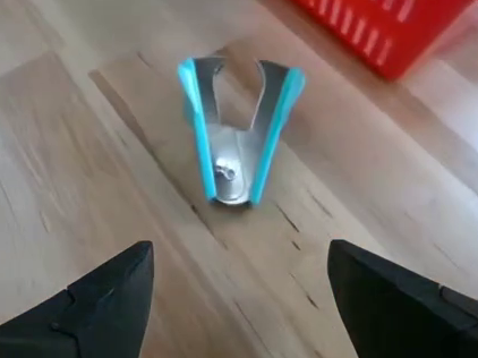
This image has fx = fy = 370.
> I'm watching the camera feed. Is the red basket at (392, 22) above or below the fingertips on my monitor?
Above.
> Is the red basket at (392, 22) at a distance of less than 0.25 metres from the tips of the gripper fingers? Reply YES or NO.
YES
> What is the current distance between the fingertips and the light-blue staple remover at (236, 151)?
Roughly 0.042 metres.
